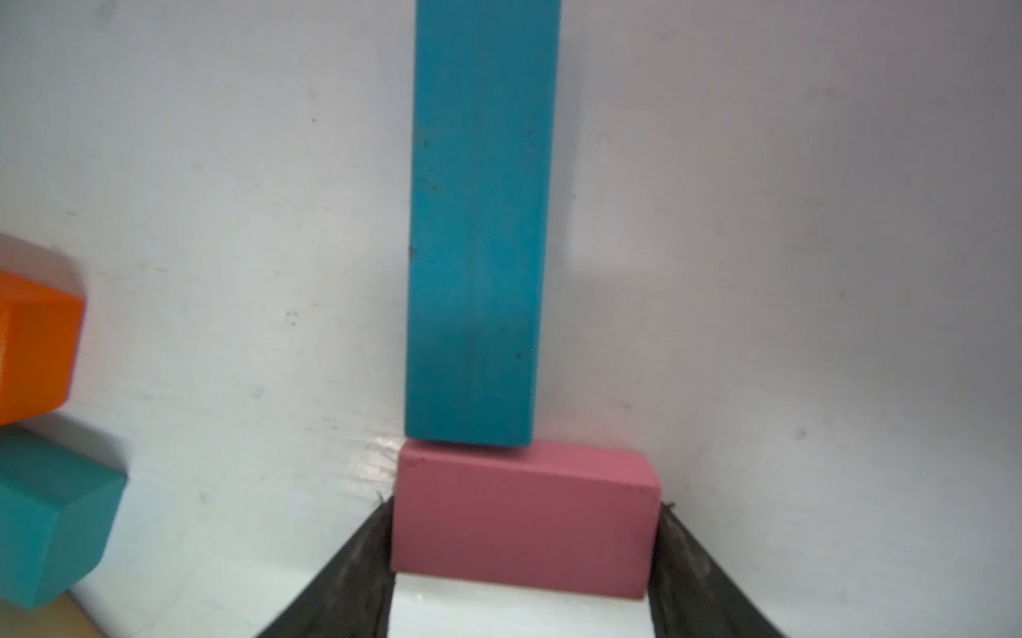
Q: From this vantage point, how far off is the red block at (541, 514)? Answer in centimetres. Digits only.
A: 7.8
